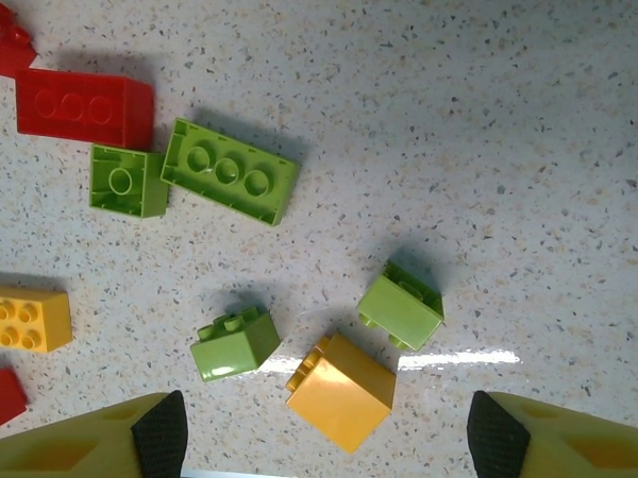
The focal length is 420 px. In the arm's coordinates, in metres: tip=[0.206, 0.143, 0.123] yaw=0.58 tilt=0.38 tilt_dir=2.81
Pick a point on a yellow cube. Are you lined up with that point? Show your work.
Yellow cube: pixel (340, 391)
Spot straight below the gripper: (373, 309)
Gap right in the image ~ -0.014 m
Gap up in the image ~ -0.038 m
Image right, in the arm's axes = (cos(yaw), sin(yaw)) = (cos(0.58), sin(0.58)) = (0.836, 0.548)
Image up, in the arm's axes = (-sin(yaw), cos(yaw)) = (-0.548, 0.836)
Move = gap right * image right + gap up * image up = -0.014 * (0.836, 0.548) + (-0.038) * (-0.548, 0.836) = (0.009, -0.039) m
Target = tip + move = (0.206, 0.143) + (0.009, -0.039) = (0.215, 0.104) m
Distance to move = sqrt(0.009**2 + (-0.039)**2) = 0.040 m
Lined up (within 0.02 m)? 0.040 >= 0.02, so no
